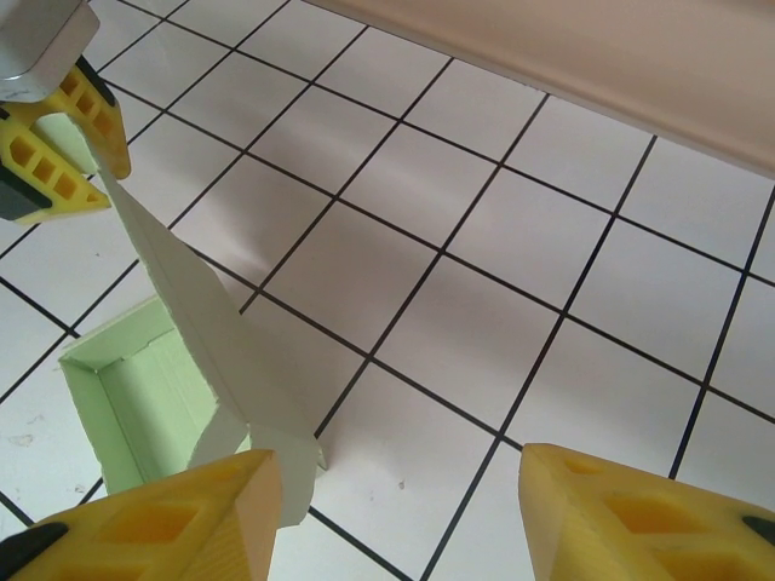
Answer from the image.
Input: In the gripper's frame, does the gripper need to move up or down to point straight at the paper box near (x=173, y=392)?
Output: down
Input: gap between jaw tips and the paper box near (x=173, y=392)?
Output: 0.277 metres
